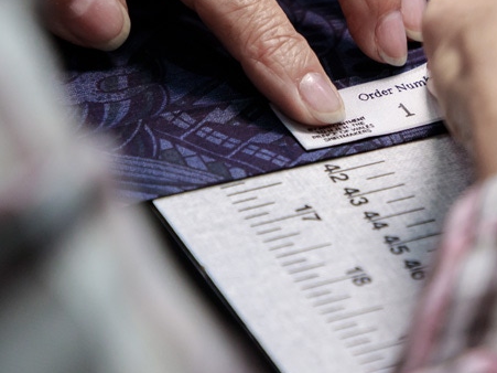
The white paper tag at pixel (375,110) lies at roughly 37.9 cm from the camera.
